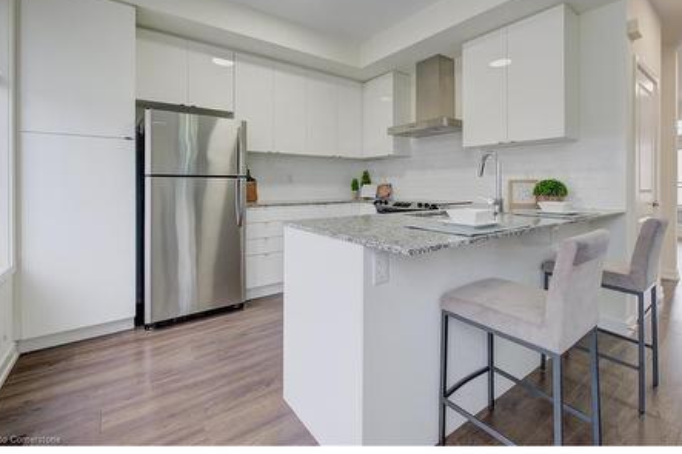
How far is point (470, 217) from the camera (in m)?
1.50
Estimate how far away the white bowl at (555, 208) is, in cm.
250.8
